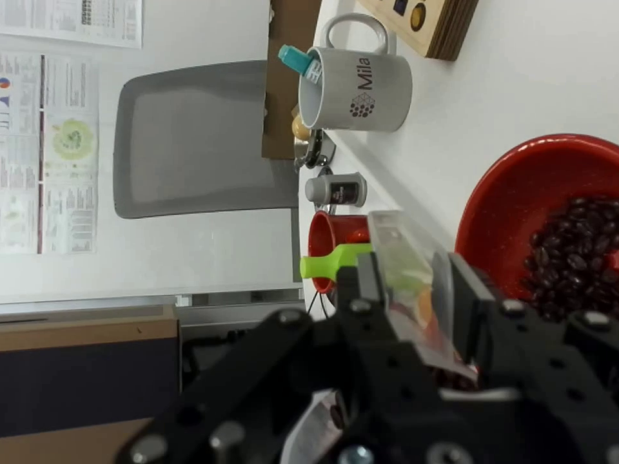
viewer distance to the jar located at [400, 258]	16.5 centimeters.
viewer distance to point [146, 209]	103.0 centimeters.
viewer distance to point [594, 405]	8.5 centimeters.
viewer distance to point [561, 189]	27.9 centimeters.
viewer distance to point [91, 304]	220.9 centimeters.
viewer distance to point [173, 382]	89.7 centimeters.
